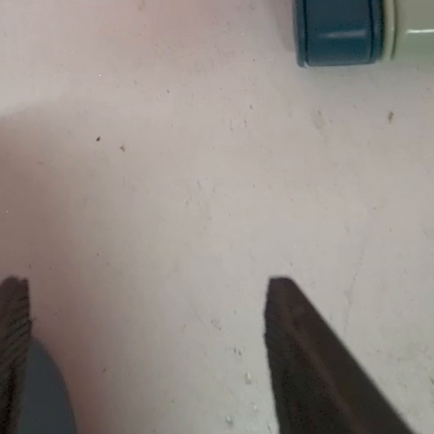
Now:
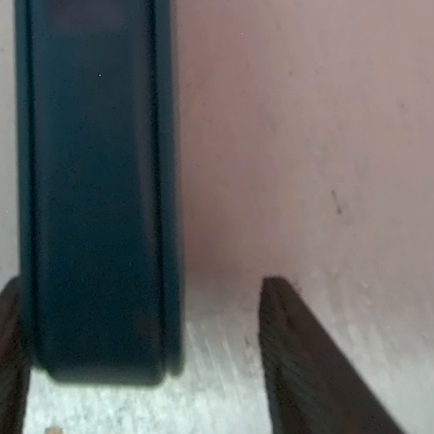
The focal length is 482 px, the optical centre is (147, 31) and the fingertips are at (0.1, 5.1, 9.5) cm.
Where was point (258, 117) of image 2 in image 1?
[421, 228]
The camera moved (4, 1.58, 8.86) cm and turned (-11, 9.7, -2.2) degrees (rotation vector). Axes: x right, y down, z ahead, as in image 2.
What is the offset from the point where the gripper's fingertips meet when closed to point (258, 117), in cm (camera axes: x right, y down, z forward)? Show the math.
In image 1: (421, 228)
Lens distortion: small, but non-square pixels can throw off triangulation
Depth by eye ≈ 10.4 cm
Right of the camera ≈ 2.4 cm
Down from the camera ≈ 1.7 cm
From the fingertips = (right, down, depth) − fingertips = (2.4, 1.7, 10.4) − (0.1, 5.1, 9.5) = (2.3, -3.4, 0.9) cm
Between the fingers? no
